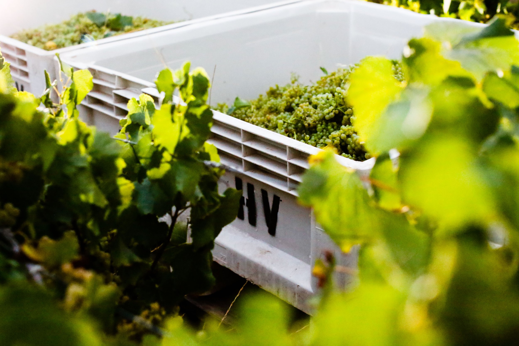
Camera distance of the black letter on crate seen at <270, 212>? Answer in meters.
approximately 2.46 meters

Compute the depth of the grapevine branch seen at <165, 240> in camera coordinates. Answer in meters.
approximately 1.76 meters

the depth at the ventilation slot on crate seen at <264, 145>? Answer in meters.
approximately 2.39 meters

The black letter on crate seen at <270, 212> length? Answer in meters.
approximately 0.14 meters

